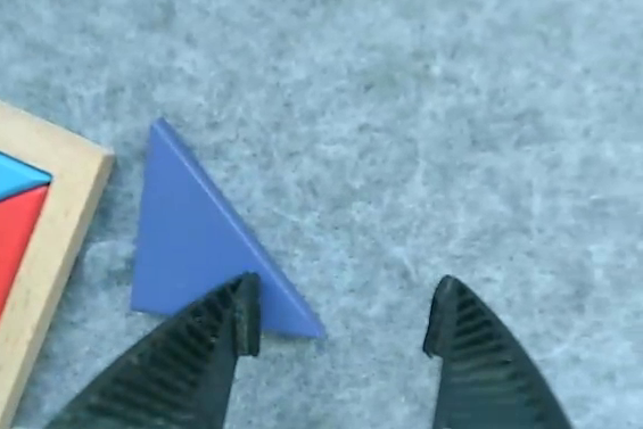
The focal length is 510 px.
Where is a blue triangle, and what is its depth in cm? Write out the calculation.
Pixel: (183, 227)
Edge pixels: (133, 310), (244, 225)
Apparent size = sqrt((244 - 133)^2 + (310 - 225)^2) = 140 px
Actual size ≈ 3.6 cm
Distance from the camera = focal length * actual size / apparent size = 510 * 3.6 / 140 = 13.1 cm
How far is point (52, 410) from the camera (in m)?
0.139
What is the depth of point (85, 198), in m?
0.122
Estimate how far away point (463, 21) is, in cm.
12.3
